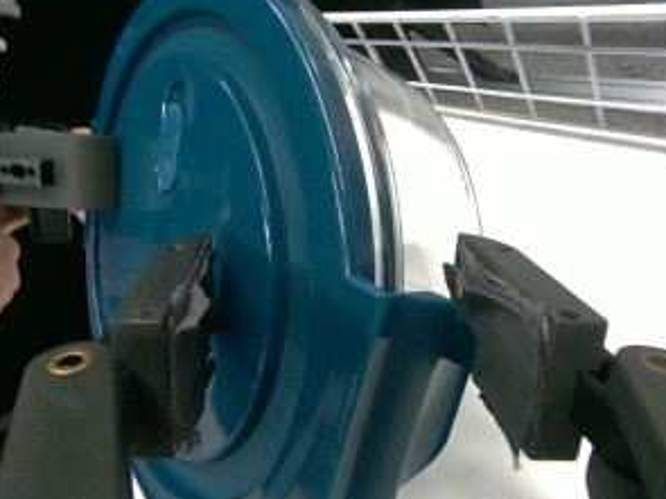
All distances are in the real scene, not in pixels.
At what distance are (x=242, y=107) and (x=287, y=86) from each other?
0.050 feet

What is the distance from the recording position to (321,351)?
3.02 inches

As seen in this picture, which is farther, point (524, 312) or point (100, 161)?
point (100, 161)

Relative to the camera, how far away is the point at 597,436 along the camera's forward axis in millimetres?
67

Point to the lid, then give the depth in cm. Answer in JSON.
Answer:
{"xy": [231, 165], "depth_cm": 9.6}

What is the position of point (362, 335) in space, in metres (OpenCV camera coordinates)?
(0.004, 0.012, 0.070)

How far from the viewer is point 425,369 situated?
0.241ft

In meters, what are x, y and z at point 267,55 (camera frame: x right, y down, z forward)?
(-0.012, -0.035, 0.086)

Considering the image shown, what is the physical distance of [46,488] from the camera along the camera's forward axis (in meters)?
0.043

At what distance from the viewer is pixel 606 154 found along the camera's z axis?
201 millimetres

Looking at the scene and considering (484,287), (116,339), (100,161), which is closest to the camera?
(116,339)

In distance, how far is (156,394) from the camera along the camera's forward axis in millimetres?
67

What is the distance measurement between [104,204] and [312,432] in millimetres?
116

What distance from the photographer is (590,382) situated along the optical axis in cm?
6.8

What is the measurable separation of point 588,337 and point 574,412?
11 millimetres

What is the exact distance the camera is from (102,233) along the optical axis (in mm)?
178

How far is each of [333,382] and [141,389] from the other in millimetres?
28

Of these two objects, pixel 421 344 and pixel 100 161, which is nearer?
pixel 421 344
